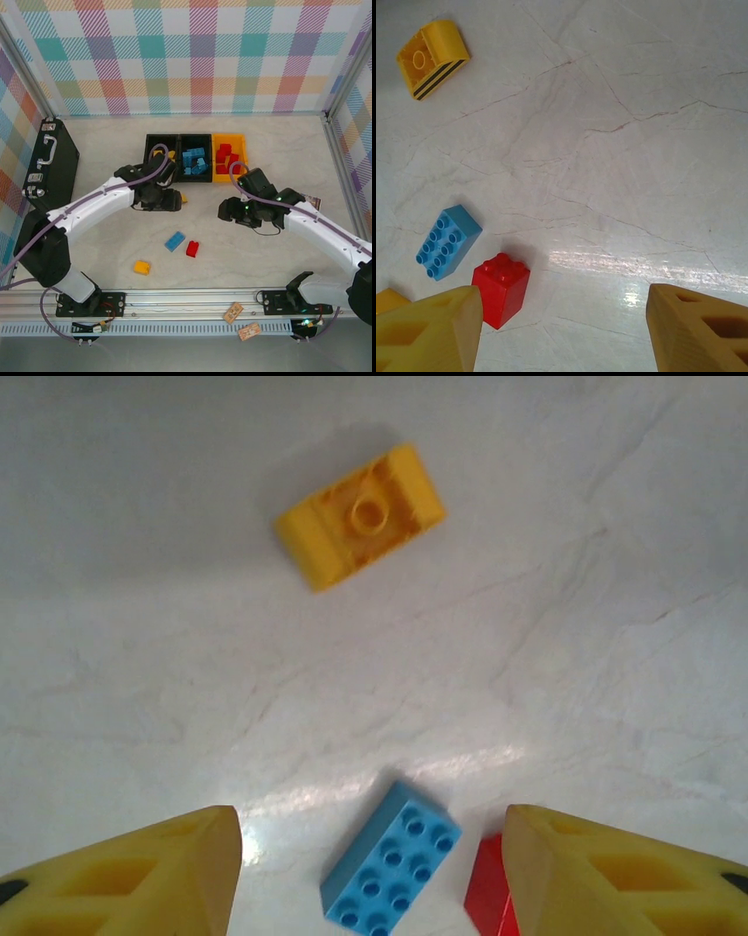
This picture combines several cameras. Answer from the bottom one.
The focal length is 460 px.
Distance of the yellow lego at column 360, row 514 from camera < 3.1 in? no
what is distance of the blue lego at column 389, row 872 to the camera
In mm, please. 196 mm
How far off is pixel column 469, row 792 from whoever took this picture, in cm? 22.0 cm
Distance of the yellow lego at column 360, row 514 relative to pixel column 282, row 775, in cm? 11.4 cm
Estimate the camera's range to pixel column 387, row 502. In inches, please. 6.7 in
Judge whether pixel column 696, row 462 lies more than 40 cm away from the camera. no
